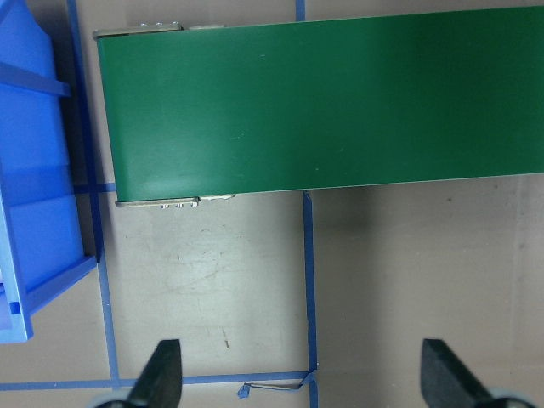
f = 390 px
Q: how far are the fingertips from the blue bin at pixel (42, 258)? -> 30.9 centimeters
